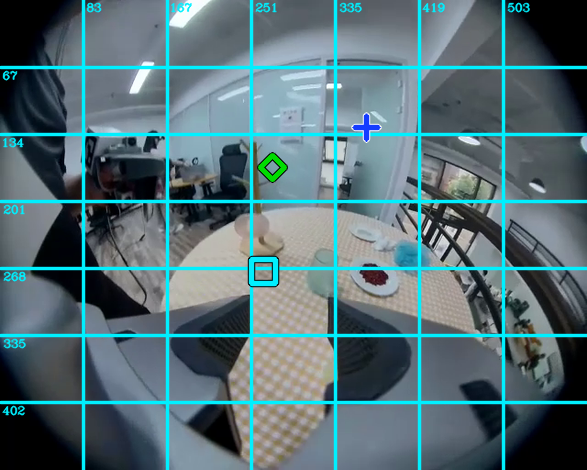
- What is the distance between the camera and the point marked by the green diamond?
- about 1.96 metres
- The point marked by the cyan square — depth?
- about 0.39 metres
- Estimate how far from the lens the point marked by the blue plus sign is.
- about 1.60 metres
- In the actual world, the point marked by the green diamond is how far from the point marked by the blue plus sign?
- about 1.54 metres
